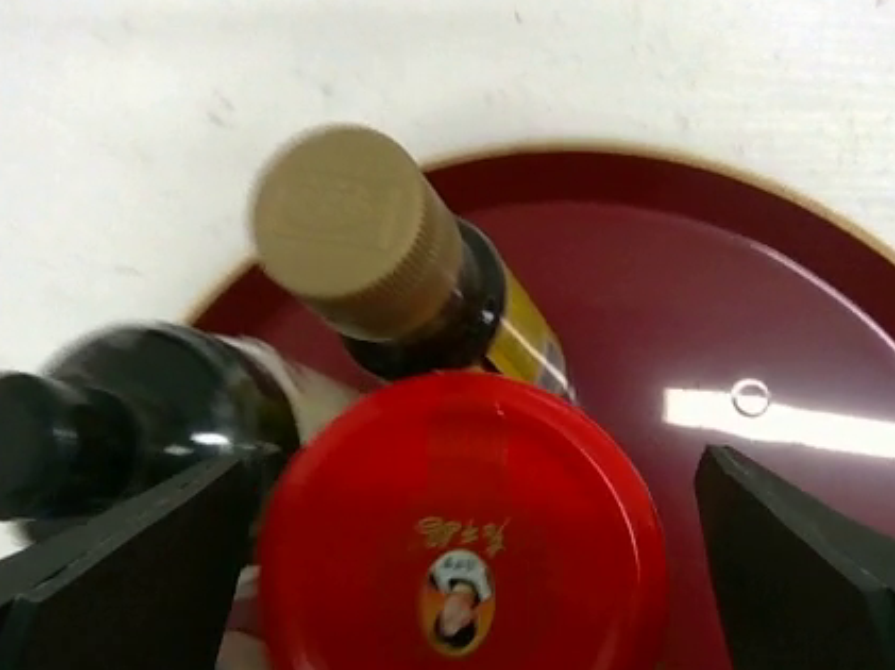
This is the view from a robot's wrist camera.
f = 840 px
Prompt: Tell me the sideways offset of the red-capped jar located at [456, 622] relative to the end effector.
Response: 0.2 centimetres to the left or so.

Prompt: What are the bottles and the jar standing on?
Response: They are on a round, dark red tray with a raised rim, set on a whitish surface.

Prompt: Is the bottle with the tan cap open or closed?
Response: Closed

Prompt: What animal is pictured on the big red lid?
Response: It's a person, not an animal.

